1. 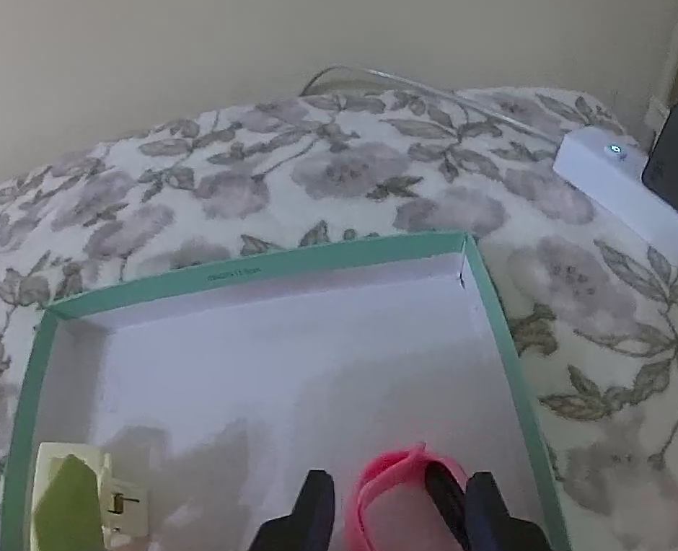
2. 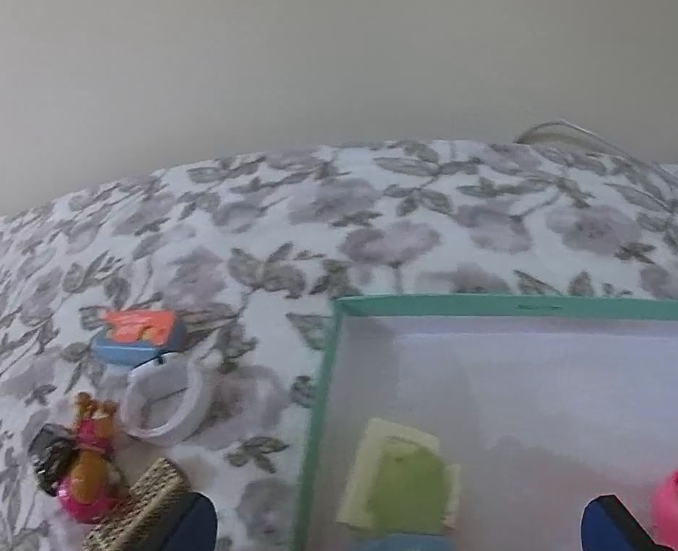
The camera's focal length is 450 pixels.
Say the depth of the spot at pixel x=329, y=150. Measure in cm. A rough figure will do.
The spot at pixel x=329, y=150 appears at a camera distance of 44 centimetres.

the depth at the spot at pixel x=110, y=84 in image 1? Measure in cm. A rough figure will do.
The estimated depth of the spot at pixel x=110, y=84 in image 1 from the camera is 38 centimetres.

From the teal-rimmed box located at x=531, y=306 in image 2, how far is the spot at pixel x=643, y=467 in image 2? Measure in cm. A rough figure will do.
A straight line from the teal-rimmed box located at x=531, y=306 in image 2 to the spot at pixel x=643, y=467 in image 2 would be 11 centimetres long.

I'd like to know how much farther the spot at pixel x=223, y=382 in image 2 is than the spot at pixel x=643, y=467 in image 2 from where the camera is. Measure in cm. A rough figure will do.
Measured from the camera, the spot at pixel x=223, y=382 in image 2 sits behind the spot at pixel x=643, y=467 in image 2 by 10 centimetres.

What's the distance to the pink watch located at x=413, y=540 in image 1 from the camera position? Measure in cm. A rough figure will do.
The photo places the pink watch located at x=413, y=540 in image 1 at a depth of 14 centimetres.

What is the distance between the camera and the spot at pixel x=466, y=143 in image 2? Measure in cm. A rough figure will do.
Seen from the camera, the spot at pixel x=466, y=143 in image 2 lies at a depth of 41 centimetres.

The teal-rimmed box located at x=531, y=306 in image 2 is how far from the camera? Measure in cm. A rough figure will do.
The teal-rimmed box located at x=531, y=306 in image 2 lies at roughly 23 centimetres from the camera.

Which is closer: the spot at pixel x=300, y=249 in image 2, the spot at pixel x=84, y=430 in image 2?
From the camera's viewpoint, the closer of the spot at pixel x=300, y=249 in image 2 and the spot at pixel x=84, y=430 in image 2 is the spot at pixel x=84, y=430 in image 2.

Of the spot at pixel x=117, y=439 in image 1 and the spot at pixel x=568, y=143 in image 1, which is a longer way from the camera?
Checking the spot at pixel x=117, y=439 in image 1 against the spot at pixel x=568, y=143 in image 1, the farther from the camera turns out to be the spot at pixel x=568, y=143 in image 1.

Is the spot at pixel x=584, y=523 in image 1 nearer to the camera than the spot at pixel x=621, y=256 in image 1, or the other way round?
Between the spot at pixel x=621, y=256 in image 1 and the spot at pixel x=584, y=523 in image 1, the one more in the foreground is the spot at pixel x=584, y=523 in image 1.

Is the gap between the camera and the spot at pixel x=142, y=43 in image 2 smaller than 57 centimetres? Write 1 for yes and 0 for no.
1

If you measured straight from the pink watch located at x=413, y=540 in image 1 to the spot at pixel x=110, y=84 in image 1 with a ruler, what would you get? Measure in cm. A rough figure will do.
From the pink watch located at x=413, y=540 in image 1 to the spot at pixel x=110, y=84 in image 1 it is 47 centimetres.

